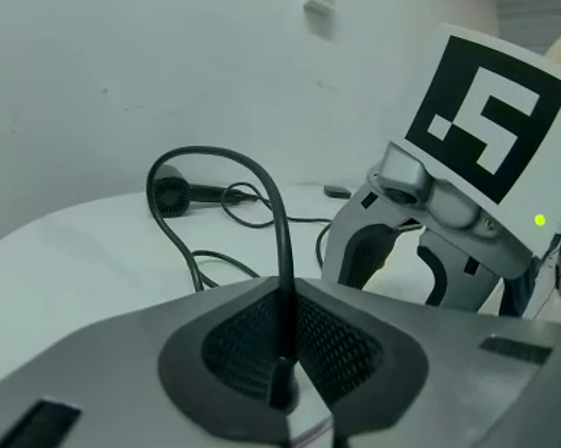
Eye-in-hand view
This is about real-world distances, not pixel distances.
distance from the point at (328, 205) to the point at (414, 113) is roughly 17.4 inches
distance from the point at (433, 117) to the point at (359, 49) is roughly 28.9 inches
distance from the point at (302, 286) to the point at (409, 175) is roughly 2.9 inches
The point at (409, 175) is at a depth of 3.6 inches.
The point at (302, 286) lies at roughly 4.2 inches from the camera.
Along the optical axis, the point at (359, 49) is offset behind the point at (433, 117) by 18.7 inches.
